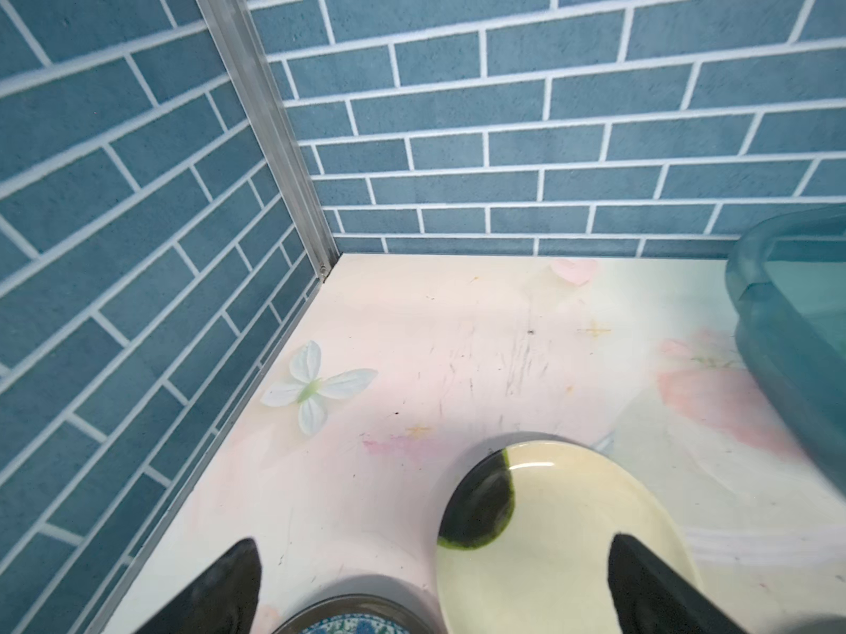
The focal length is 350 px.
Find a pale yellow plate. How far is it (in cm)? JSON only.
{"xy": [521, 553], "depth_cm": 23.8}
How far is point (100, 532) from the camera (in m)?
0.30
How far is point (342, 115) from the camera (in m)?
0.42
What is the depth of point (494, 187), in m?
0.43
